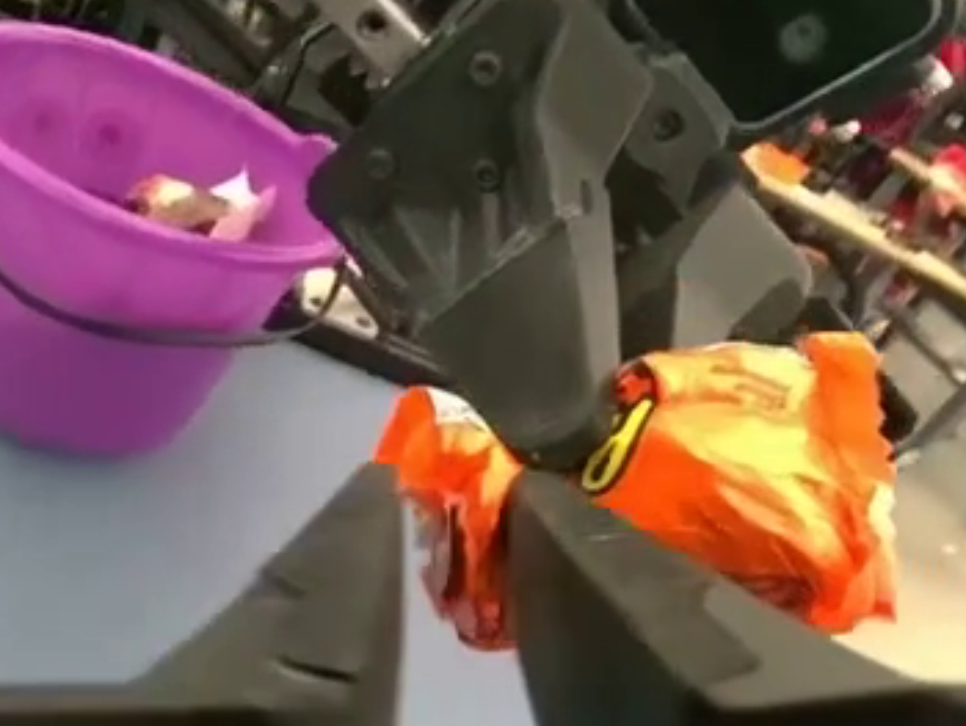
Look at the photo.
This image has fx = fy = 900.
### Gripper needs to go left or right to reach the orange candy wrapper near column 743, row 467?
Right

